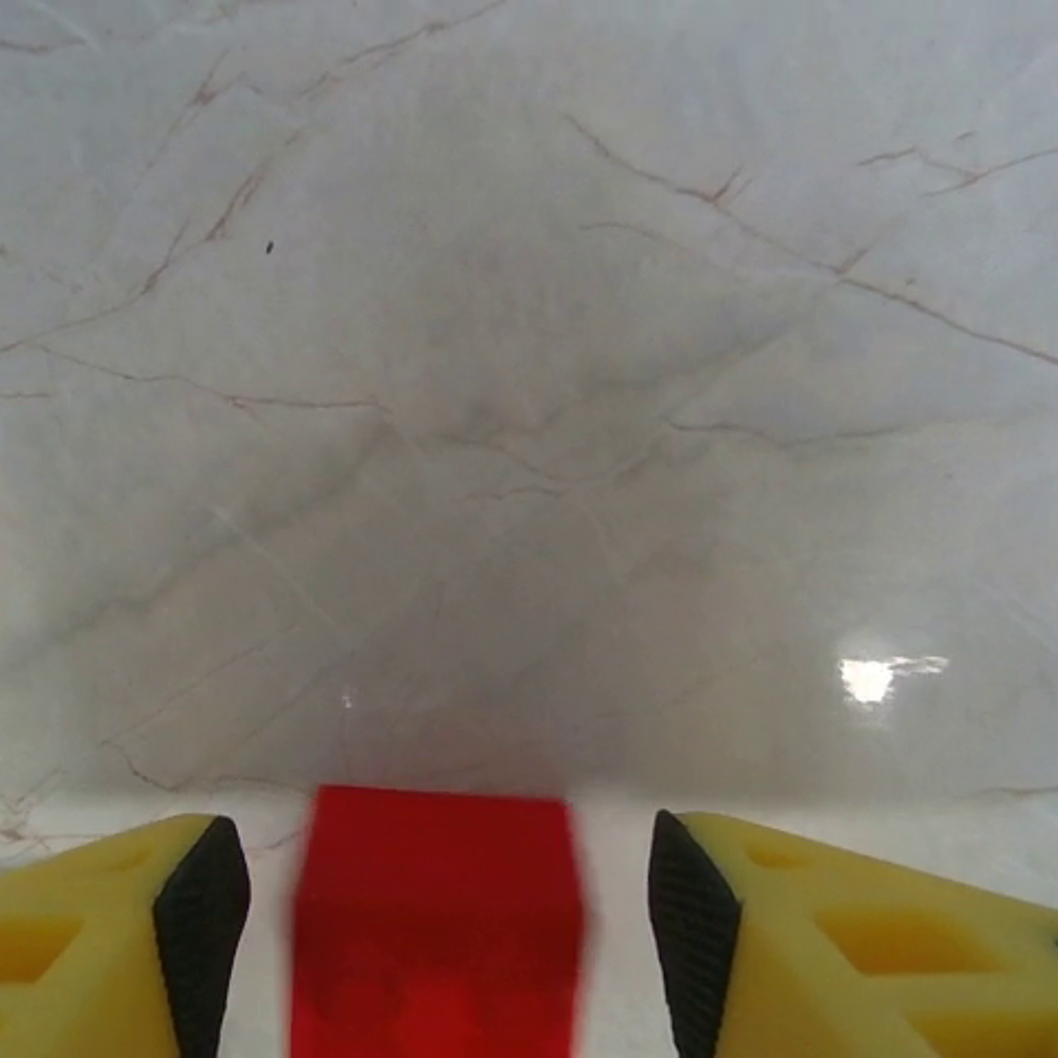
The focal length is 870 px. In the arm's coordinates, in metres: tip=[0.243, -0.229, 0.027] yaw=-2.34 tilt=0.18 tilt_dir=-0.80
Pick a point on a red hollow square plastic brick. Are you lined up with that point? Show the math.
Red hollow square plastic brick: at (437, 902)
Spot straight below the gripper: (444, 859)
Error right in the image: about -0.001 m
Error up in the image: about -0.001 m
Image right, in the arm's axes = (cos(yaw), sin(yaw)) = (cos(-2.34), sin(-2.34)) = (-0.696, -0.718)
Image up, in the arm's axes = (-sin(yaw), cos(yaw)) = (0.718, -0.696)
Move = error right * image right + error up * image up = -0.001 * (-0.696, -0.718) + (-0.001) * (0.718, -0.696) = (0.000, 0.001) m
New position = tip + move = (0.243, -0.229) + (0.000, 0.001) = (0.243, -0.228) m
Length of the move = sqrt(0.000^2 + 0.001^2) = 0.001 m
Lined up (within 0.02 m)? 0.001 < 0.02, so yes
